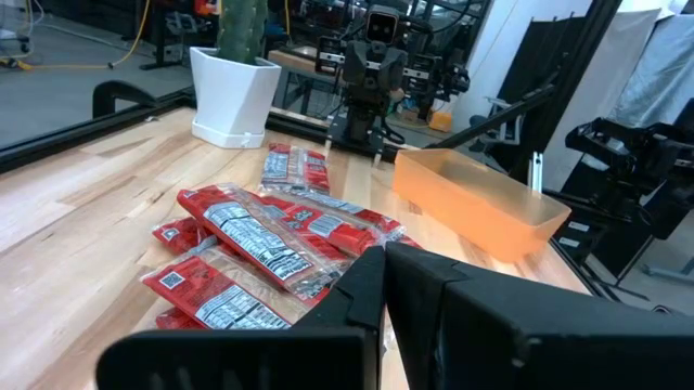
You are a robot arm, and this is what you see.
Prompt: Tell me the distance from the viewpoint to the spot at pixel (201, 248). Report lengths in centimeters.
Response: Its depth is about 32.3cm.

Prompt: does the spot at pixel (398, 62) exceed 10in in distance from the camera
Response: Yes

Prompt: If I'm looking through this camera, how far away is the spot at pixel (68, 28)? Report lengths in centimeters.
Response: I'd estimate 430.7cm.

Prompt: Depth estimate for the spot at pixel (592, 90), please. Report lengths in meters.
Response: 2.675m or so.

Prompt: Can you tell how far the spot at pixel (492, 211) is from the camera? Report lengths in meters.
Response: Estimated at 0.491m.

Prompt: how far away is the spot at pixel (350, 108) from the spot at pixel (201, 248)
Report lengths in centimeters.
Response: That's roughly 47.2cm.

